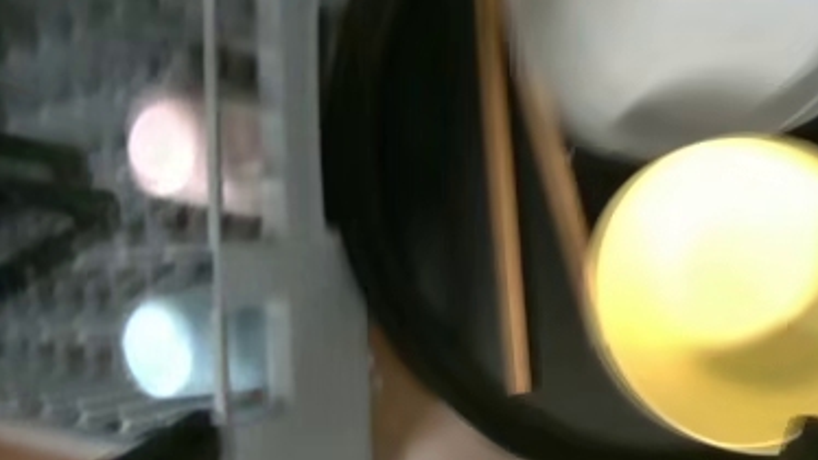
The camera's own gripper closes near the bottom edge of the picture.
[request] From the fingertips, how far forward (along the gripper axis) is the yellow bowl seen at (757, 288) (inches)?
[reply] 7.6 in
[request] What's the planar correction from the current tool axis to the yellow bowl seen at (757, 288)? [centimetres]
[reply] Right by 11.1 cm, down by 9.7 cm
